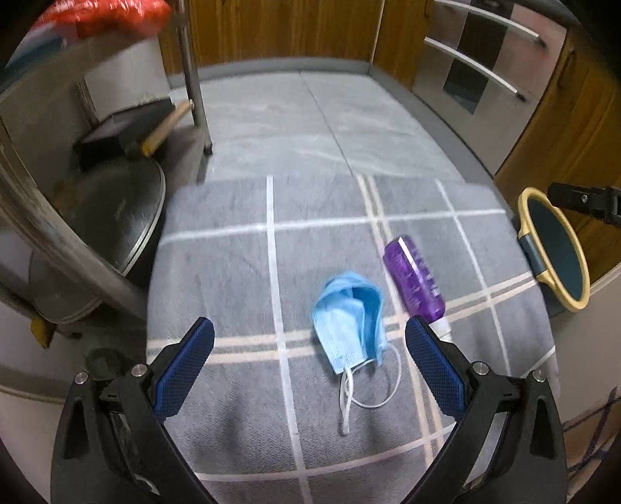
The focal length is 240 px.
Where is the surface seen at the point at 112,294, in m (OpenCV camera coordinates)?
(-0.195, 0.040, 0.177)

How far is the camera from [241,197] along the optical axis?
0.270m

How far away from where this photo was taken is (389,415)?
0.543ft

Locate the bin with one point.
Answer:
[555,248]

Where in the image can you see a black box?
(117, 132)

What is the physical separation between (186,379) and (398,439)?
18.8 cm

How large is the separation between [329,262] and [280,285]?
5.4 cm

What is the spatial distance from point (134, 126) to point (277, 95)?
2.490ft

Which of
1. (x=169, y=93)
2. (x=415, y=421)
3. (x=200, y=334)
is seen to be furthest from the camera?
(x=169, y=93)

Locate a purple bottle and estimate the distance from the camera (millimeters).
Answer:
(413, 277), 211 millimeters

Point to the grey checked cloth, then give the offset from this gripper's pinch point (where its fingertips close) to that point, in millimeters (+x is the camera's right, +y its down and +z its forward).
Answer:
[233, 271], offset (-72, -18, 94)

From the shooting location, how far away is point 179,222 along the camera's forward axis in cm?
24.7

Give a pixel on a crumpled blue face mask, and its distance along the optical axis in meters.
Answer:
(351, 316), 0.182 meters

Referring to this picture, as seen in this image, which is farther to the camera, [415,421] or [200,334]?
[415,421]

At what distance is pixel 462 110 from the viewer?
59.3 centimetres

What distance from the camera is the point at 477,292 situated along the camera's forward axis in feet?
0.755

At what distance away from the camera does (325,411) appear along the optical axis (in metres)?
0.166

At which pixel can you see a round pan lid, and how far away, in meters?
(113, 209), 0.250 meters

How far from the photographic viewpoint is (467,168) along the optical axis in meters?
0.670

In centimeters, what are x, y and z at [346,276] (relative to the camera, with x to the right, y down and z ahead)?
(3.3, 1.9, 20.0)

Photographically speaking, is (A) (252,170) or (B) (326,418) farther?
(A) (252,170)

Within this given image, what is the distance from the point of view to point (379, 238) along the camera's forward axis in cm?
25.7

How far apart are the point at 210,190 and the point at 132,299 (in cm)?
16.1
